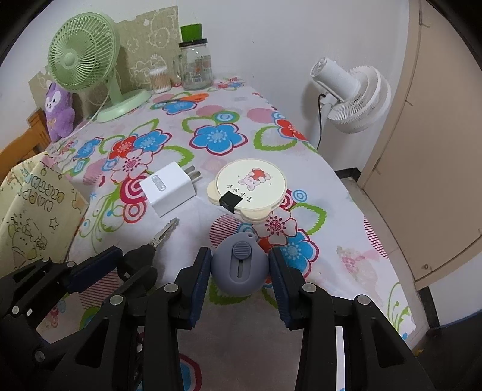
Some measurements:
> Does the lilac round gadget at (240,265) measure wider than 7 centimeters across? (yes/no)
no
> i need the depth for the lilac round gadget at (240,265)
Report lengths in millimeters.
113 millimeters
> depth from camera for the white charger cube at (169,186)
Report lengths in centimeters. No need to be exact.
16 centimeters
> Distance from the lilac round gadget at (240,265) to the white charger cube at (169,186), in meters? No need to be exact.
0.10 meters
